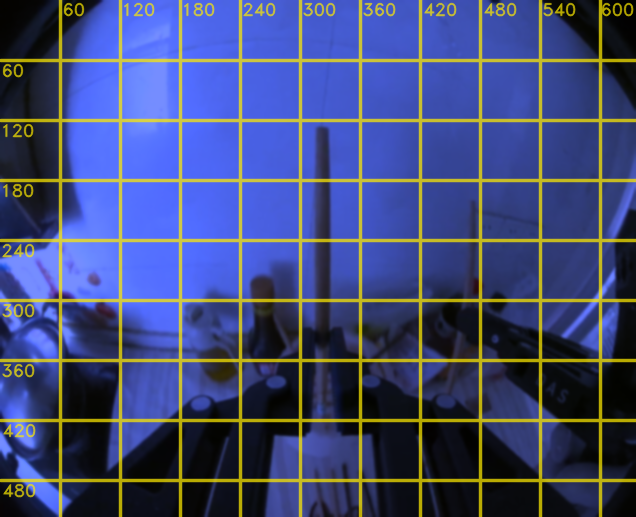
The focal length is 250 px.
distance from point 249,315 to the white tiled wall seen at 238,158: 28 cm
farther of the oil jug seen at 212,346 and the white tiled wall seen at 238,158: the oil jug
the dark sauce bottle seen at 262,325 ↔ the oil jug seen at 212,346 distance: 9 cm
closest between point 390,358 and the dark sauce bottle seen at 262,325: the dark sauce bottle seen at 262,325
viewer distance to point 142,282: 33 cm
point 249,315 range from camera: 43 cm
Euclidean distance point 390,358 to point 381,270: 16 cm
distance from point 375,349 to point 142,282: 39 cm
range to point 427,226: 35 cm
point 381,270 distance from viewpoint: 40 cm
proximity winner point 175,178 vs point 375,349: point 175,178
